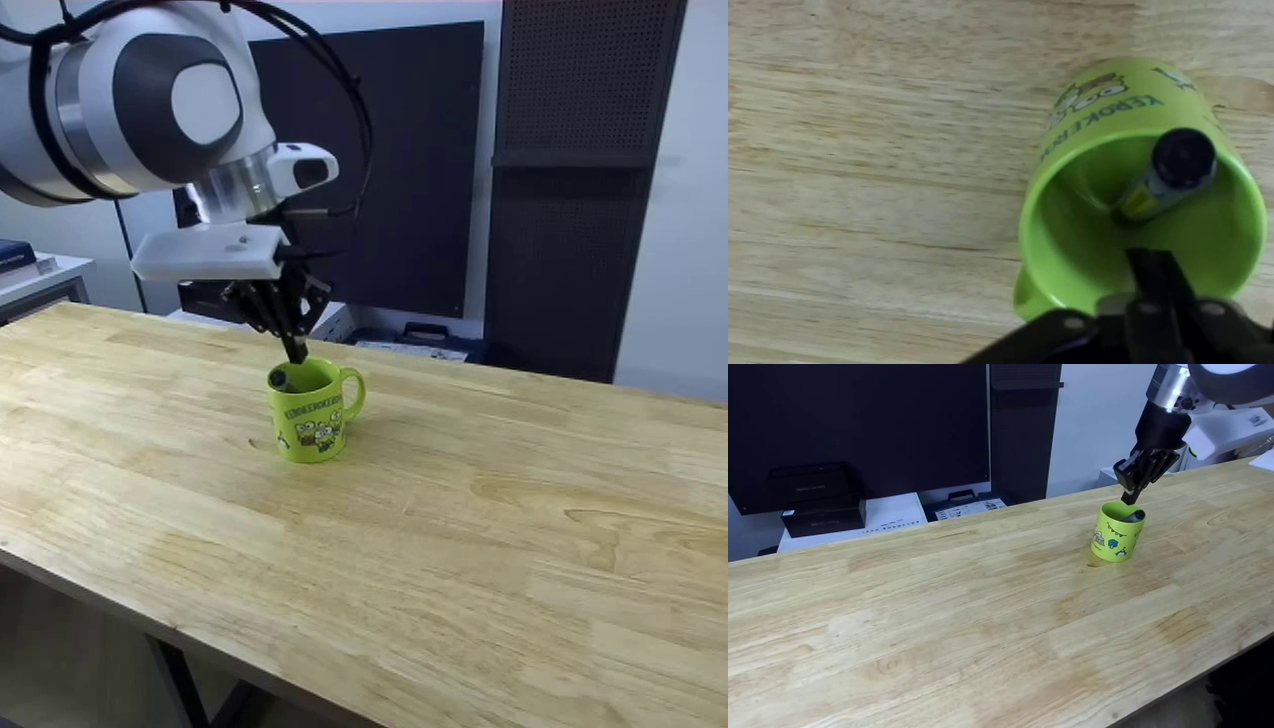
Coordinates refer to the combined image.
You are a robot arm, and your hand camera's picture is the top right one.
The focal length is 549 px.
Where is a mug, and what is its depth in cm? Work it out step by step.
Location: (1133, 119)
Opposite edges: (1025, 194), (1250, 173)
Size in pixels = √((1250 − 1025)² + (194 − 173)²) = 226 px
True size ≈ 7.3 cm
Depth = focal length × true size ÷ size in pixels = 549 × 7.3 ÷ 226 = 17.7 cm
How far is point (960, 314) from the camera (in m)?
0.341
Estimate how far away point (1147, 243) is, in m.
0.259
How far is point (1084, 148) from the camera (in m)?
0.175
